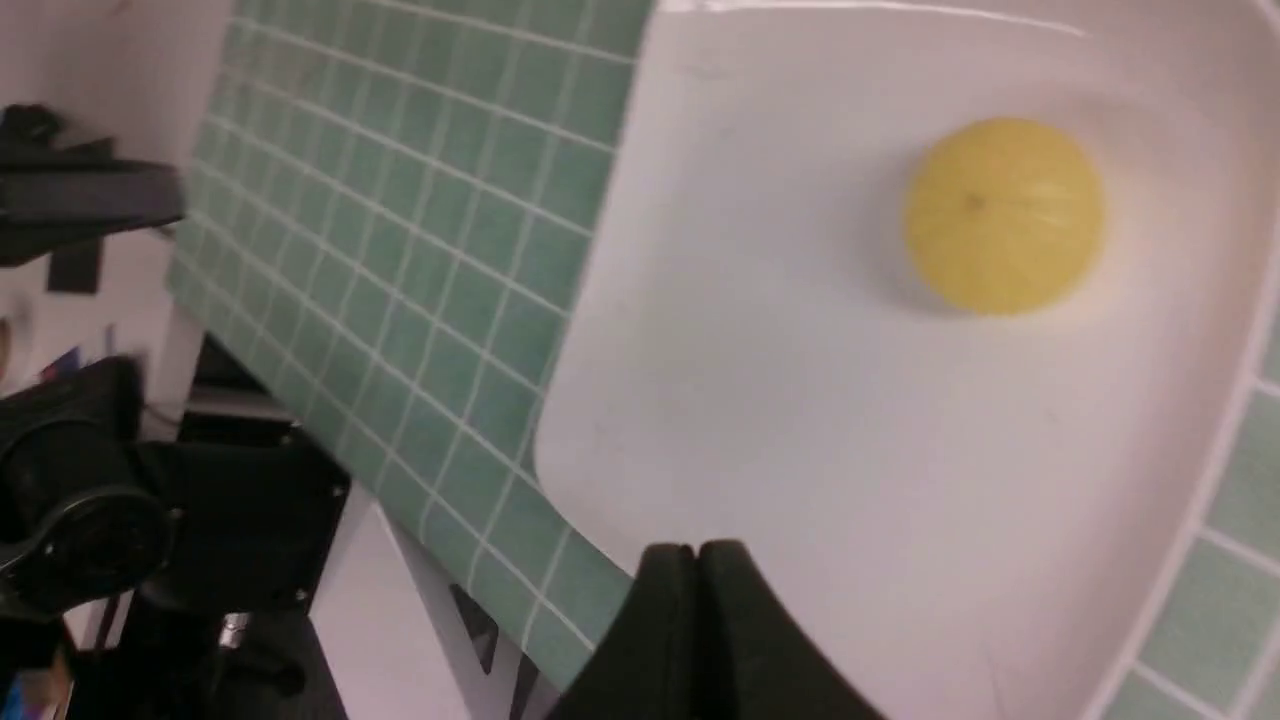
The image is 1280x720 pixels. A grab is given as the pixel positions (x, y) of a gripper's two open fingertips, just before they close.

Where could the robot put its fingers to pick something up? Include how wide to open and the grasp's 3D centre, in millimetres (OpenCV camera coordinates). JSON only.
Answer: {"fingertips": [[938, 329], [1107, 116]], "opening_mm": 79, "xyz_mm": [112, -46, 283]}

